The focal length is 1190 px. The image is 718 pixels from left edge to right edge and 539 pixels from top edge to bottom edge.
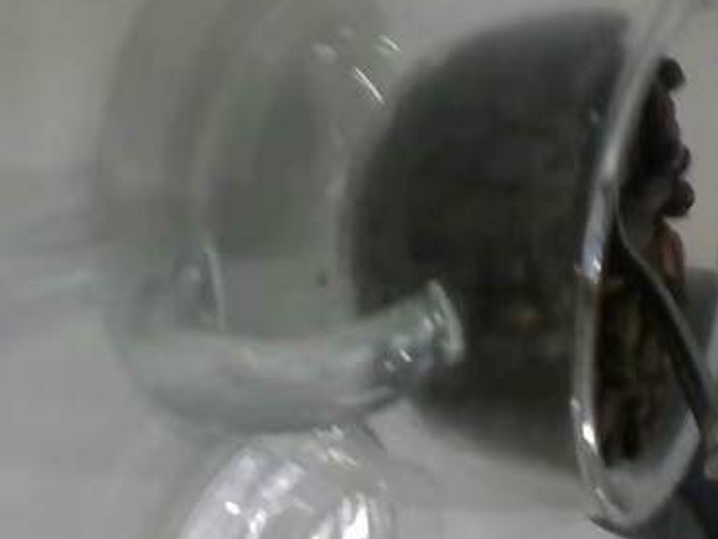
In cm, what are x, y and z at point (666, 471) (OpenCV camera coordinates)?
(5.1, 3.4, 19.9)

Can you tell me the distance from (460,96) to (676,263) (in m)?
0.055

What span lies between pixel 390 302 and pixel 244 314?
52 mm

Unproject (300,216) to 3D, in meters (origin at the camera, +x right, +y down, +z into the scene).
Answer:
(-0.011, -0.010, 0.222)

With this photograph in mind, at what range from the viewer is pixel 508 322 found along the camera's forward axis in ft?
0.536

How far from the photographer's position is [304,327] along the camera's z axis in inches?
9.22

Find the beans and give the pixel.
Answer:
(646, 285)

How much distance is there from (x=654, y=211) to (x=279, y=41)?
2.99 inches

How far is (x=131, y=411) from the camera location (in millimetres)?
206

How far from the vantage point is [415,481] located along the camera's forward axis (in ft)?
1.006

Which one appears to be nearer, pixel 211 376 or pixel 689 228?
pixel 211 376

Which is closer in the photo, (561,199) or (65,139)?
(561,199)

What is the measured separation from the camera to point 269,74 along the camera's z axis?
221 millimetres

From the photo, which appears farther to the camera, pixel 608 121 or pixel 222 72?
pixel 222 72

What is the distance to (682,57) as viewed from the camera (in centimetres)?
20.0

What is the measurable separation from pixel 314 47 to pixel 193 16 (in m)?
0.032

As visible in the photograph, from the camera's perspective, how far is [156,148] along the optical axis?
0.202 meters

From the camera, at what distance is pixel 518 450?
17.7 centimetres

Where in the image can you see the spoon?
[676, 343]
